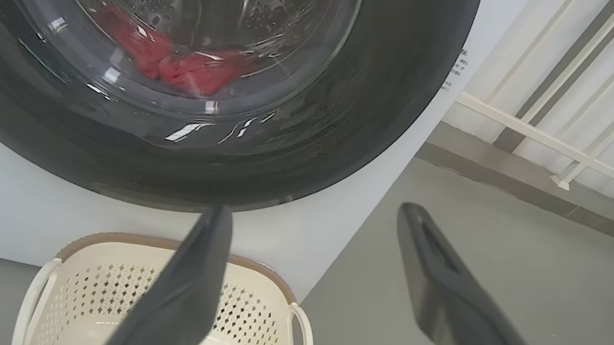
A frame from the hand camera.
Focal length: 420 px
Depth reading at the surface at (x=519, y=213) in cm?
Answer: 155.2 centimetres
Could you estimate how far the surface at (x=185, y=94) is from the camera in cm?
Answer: 45.9 centimetres
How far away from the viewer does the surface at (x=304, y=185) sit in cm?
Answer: 44.7 centimetres
